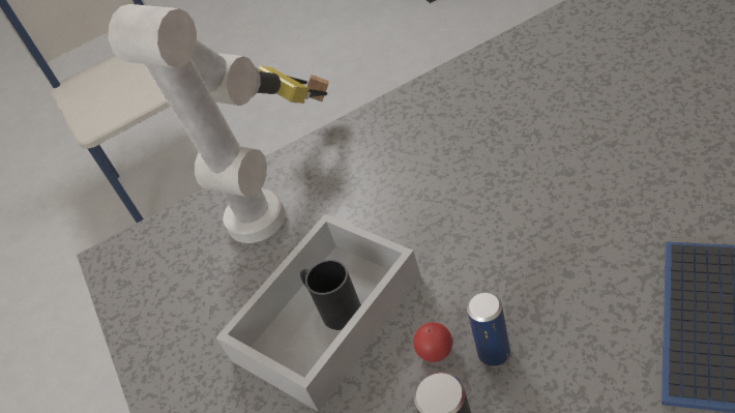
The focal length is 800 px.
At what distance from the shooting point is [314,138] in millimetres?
1750

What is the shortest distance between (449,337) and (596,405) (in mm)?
245

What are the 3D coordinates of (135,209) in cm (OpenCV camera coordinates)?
(-80.2, 1.1, 280.0)

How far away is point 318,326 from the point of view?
55.20 inches

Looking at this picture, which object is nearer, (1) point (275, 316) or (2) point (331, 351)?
(2) point (331, 351)

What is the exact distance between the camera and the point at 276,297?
142.1cm

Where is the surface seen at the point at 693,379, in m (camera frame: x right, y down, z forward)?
(0.477, 0.254, 1.162)

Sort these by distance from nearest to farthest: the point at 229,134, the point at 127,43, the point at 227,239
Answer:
the point at 127,43 → the point at 229,134 → the point at 227,239

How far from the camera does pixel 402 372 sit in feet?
4.281

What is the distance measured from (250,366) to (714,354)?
735mm

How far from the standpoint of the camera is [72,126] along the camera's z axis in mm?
2634

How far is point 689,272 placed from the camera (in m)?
1.283

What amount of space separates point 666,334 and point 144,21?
3.052 ft

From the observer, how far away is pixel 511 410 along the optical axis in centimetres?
121.5

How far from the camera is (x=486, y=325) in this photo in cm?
118.5

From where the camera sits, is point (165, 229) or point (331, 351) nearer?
point (331, 351)

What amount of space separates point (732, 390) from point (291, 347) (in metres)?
0.701
